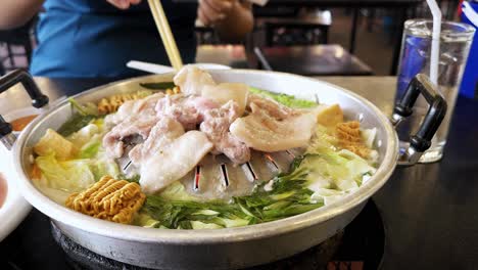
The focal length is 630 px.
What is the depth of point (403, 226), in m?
0.55
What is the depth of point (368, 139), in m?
0.59
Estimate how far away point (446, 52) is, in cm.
65.1
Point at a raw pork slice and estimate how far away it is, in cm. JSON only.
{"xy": [274, 126], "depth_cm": 55.1}
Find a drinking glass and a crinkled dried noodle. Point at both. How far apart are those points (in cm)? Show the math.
Drinking glass: pixel (445, 74), depth ≈ 65.7 cm
Crinkled dried noodle: pixel (108, 199), depth ≈ 47.8 cm
Offset across the image ≈ 33.4 cm
Depth offset = 65.7 − 47.8 = 17.9 cm
Distance = √(offset across the image² + depth offset²) = √(33.4² + 17.9²) = 37.9 cm
